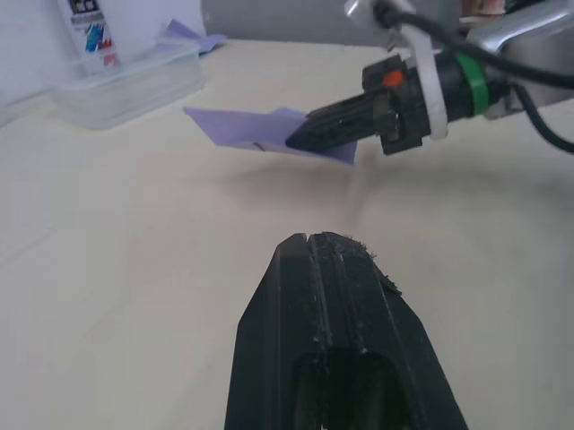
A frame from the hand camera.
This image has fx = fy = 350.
> Point (x=387, y=141) from point (x=83, y=40), distance?
a. 89.5 centimeters b. 138.4 centimeters c. 57.9 centimeters d. 37.4 centimeters
c
> Point (x=439, y=65) from point (x=428, y=345), distance?
a. 12.3 centimeters b. 20.5 centimeters
b
> Point (x=348, y=200) from point (x=281, y=250), distance?
a. 39.0 centimeters b. 22.4 centimeters c. 67.8 centimeters d. 117.8 centimeters
b
> Give me the depth of point (x=387, y=141).
a. 23.8 centimeters b. 14.7 centimeters
a
> From where the camera sits, does point (x=83, y=40) lie nearer than point (x=331, y=193)?
a. Yes b. No
b
